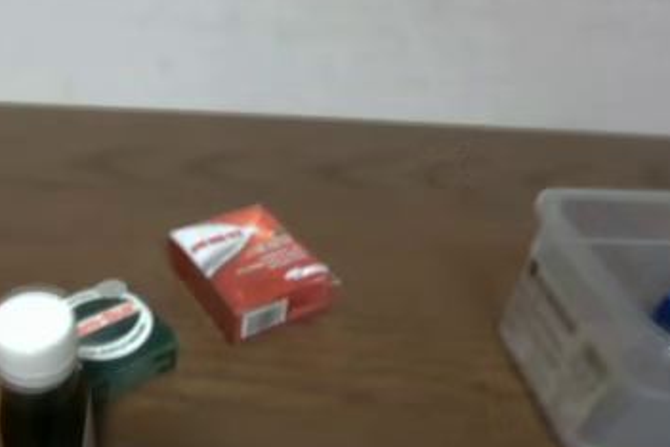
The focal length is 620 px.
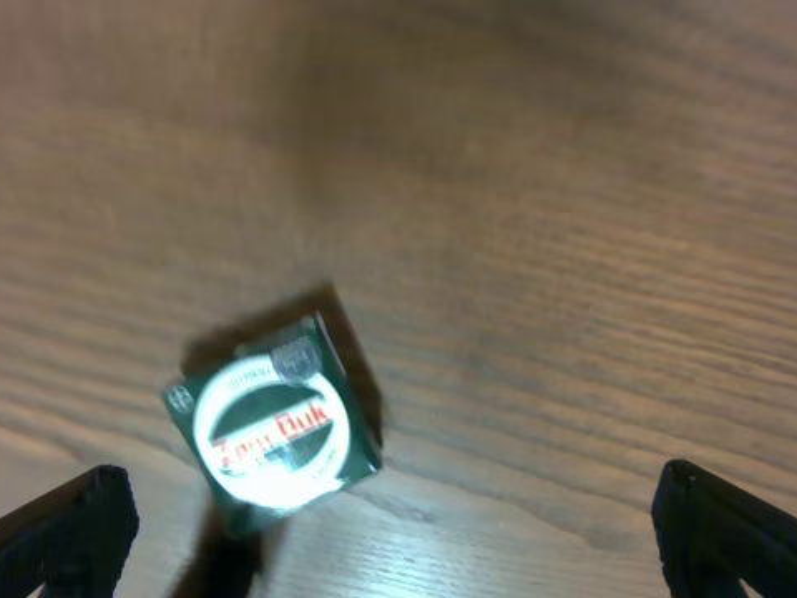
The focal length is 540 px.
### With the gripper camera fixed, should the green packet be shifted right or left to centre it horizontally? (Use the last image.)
Right.

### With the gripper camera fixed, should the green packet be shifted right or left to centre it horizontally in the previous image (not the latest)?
Right.

